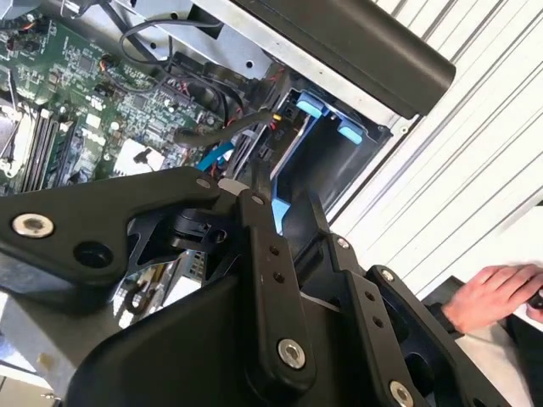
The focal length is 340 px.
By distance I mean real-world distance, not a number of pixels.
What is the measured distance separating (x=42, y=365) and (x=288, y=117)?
184 mm

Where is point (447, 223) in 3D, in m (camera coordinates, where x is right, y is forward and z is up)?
(0.227, 0.429, -0.027)

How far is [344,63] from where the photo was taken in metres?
0.18

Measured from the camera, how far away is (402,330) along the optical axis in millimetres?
106

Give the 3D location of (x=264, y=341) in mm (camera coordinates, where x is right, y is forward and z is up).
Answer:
(-1, 66, -27)

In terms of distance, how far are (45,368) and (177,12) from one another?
0.24 metres

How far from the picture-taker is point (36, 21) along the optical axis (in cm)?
30.6

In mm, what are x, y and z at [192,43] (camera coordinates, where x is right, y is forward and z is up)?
(-57, 245, 116)

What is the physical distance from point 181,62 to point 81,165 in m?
0.17

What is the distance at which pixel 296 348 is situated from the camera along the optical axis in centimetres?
6.8

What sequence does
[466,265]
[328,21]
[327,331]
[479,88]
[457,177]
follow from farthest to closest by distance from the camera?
[466,265]
[457,177]
[479,88]
[328,21]
[327,331]

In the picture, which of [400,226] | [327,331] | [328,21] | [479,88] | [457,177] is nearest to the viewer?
[327,331]

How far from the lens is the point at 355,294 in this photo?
94 mm

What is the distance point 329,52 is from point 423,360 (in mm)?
152

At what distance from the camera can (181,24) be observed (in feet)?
0.77

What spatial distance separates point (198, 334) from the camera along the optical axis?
70 mm

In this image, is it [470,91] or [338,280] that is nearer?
[338,280]

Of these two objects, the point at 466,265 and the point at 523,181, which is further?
the point at 466,265

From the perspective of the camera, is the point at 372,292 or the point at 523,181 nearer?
the point at 372,292

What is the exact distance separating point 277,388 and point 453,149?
1.279 ft

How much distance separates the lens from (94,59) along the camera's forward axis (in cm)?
32.9

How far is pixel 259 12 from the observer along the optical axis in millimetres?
171

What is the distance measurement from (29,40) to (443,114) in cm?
42.5
